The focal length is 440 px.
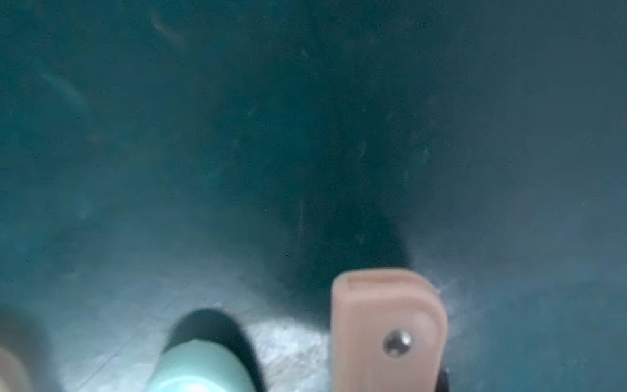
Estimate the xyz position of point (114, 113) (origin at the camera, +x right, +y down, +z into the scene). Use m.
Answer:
(-0.042, -0.017, 0.101)

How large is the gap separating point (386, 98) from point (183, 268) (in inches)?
2.41

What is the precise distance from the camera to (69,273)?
11.0cm

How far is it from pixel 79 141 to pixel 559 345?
0.437 feet

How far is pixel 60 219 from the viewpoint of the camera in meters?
0.107

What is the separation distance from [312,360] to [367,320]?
0.137 feet

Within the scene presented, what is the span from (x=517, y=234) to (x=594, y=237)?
0.023 meters

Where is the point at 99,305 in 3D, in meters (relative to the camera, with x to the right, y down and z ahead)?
(-0.049, 0.024, 0.112)

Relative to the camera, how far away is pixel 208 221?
0.354ft

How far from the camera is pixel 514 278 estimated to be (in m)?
0.115

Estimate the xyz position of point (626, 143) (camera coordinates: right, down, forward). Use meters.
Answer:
(0.083, -0.013, 0.106)

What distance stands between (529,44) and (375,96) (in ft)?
0.129

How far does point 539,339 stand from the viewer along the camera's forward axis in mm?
120

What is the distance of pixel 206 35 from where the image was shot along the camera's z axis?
0.097 metres

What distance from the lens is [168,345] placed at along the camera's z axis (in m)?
0.116

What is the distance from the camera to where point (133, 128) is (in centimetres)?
10.2

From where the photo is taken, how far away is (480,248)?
0.368ft

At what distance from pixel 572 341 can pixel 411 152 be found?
0.073 metres
